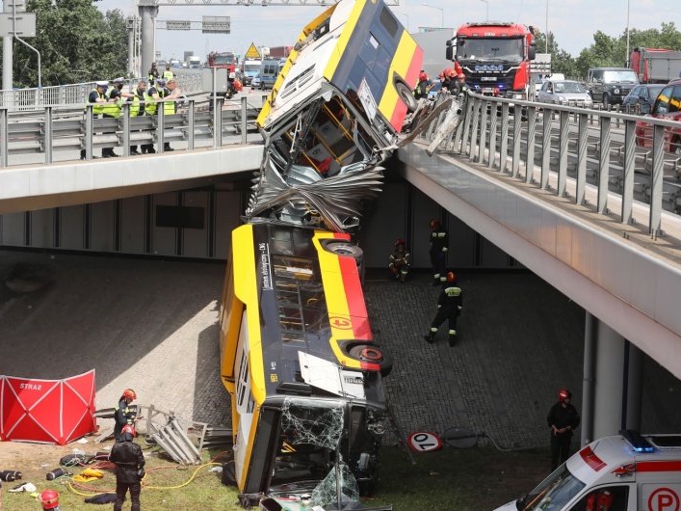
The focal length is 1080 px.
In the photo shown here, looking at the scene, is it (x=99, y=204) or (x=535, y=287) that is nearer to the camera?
(x=535, y=287)

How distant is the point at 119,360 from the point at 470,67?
1748 centimetres

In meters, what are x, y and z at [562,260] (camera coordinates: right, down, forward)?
(2.21, 0.05, 10.78)

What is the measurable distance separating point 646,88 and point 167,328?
13883mm

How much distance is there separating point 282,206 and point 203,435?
15.5 ft

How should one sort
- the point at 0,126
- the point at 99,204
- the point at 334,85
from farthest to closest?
the point at 99,204 → the point at 334,85 → the point at 0,126

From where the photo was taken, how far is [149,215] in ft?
90.0

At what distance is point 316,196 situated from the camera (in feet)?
63.7

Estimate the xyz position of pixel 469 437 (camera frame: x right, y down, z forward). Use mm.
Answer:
(2066, 2906, 17277)

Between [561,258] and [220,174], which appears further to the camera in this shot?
[220,174]

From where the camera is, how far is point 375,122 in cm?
2053

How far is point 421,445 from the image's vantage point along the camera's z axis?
16903 millimetres

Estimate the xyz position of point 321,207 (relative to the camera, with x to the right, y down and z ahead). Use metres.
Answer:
(-0.35, -0.86, 19.39)

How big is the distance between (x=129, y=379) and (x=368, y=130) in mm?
6514

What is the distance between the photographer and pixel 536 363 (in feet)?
64.2

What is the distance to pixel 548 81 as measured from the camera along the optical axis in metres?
41.0

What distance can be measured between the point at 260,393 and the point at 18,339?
11.0m

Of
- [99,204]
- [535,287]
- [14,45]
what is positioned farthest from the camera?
[14,45]

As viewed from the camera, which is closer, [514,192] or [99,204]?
[514,192]

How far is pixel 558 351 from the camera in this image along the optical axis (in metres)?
19.9

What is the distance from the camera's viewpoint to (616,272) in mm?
9128

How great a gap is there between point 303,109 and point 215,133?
2.28 meters

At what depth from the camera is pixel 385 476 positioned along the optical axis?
1539 centimetres
